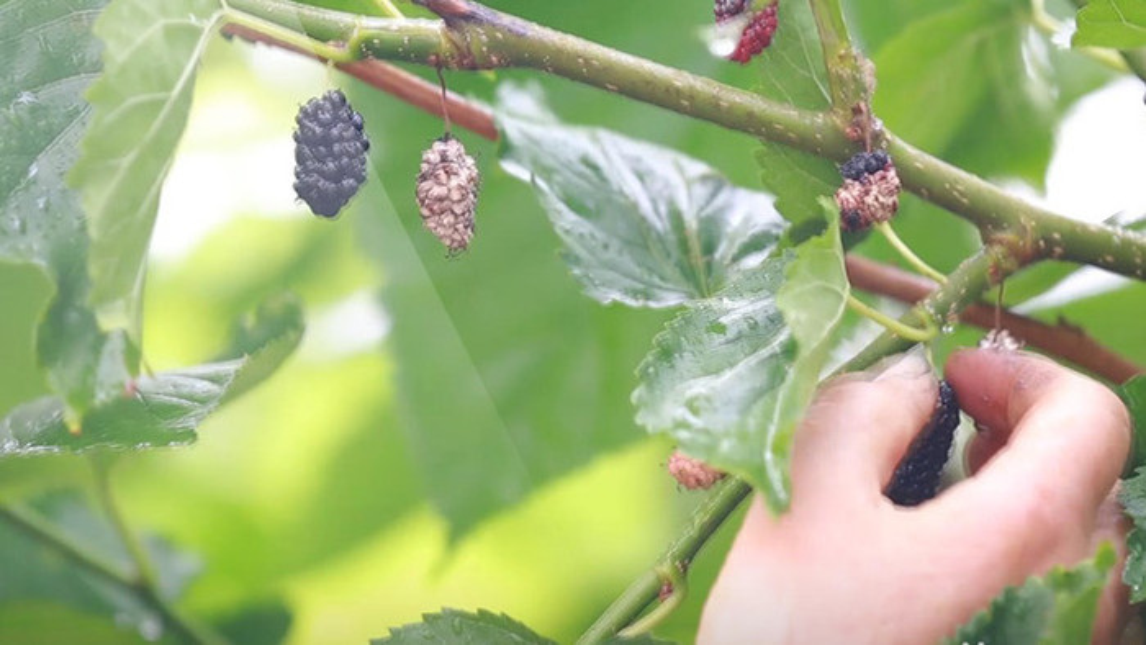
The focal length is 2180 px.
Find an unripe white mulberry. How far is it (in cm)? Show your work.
Location: (449, 192)
Edge pixels: (444, 136), (452, 252)
Size in pixels = √((452 − 444)² + (252 − 136)²) = 116 px
Actual size ≈ 2.2 cm
Depth = focal length × actual size / size in pixels = 2180 × 2.2 / 116 = 41.3 cm
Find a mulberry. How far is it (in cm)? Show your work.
Location: (329, 153)
Edge pixels: (326, 216), (331, 90)
Size in pixels = √((331 − 326)² + (216 − 90)²) = 126 px
Actual size ≈ 2.4 cm
Depth = focal length × actual size / size in pixels = 2180 × 2.4 / 126 = 41.5 cm
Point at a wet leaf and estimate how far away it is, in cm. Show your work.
Location: (748, 364)
Edge pixels: (690, 452), (834, 210)
Size in pixels = √((834 − 690)² + (452 − 210)²) = 282 px
Actual size ≈ 4.9 cm
Depth = focal length × actual size / size in pixels = 2180 × 4.9 / 282 = 37.9 cm
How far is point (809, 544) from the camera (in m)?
0.38
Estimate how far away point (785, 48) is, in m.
0.45
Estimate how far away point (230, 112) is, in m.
0.43
